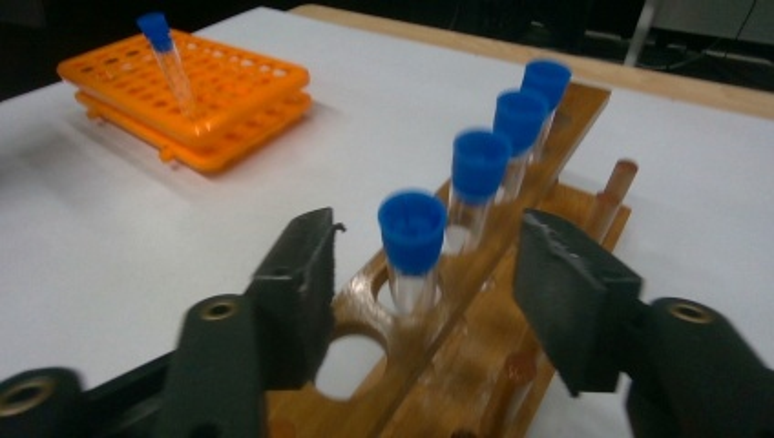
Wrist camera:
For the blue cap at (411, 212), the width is 1.3 centimetres.
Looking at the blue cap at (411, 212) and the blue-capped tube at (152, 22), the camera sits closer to the blue cap.
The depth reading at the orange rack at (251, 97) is 31.3 centimetres.
